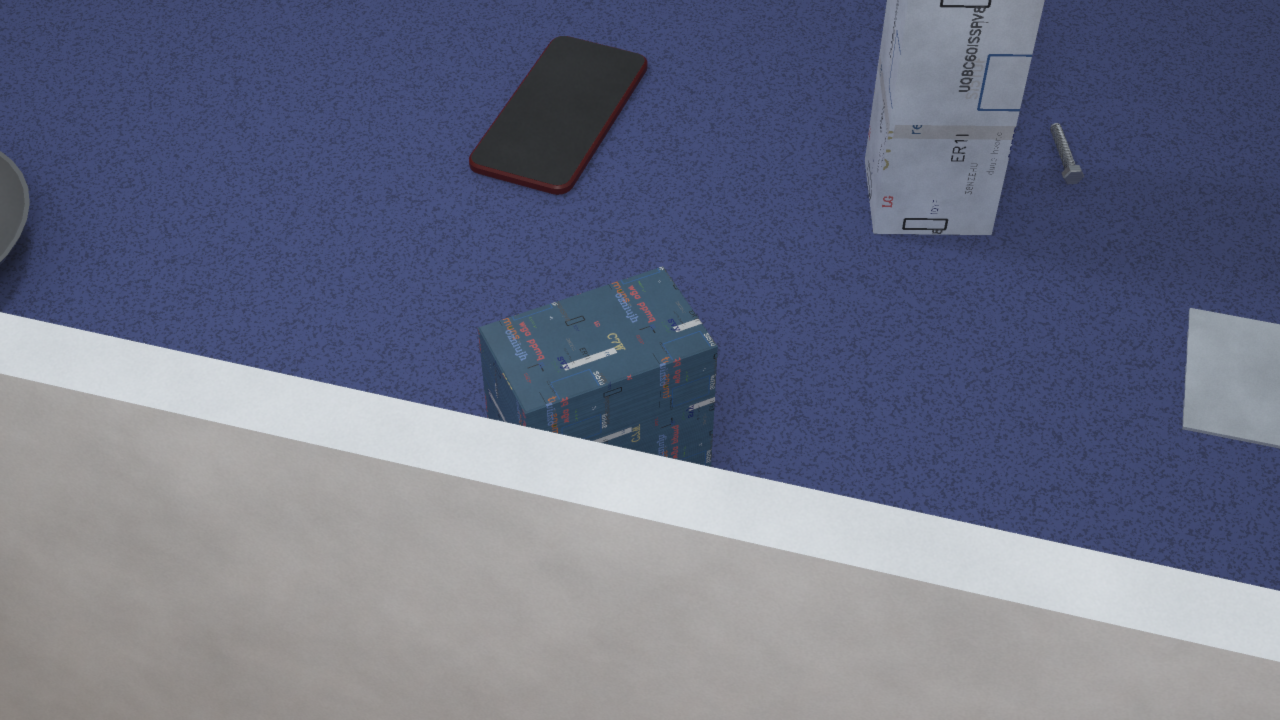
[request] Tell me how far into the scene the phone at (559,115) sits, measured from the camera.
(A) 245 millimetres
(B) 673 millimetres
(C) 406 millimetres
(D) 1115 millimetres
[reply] (D) 1115 millimetres
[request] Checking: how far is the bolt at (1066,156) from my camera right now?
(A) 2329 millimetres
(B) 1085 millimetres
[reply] (B) 1085 millimetres
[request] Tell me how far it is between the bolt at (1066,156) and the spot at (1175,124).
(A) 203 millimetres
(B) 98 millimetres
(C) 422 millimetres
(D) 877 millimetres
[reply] (B) 98 millimetres
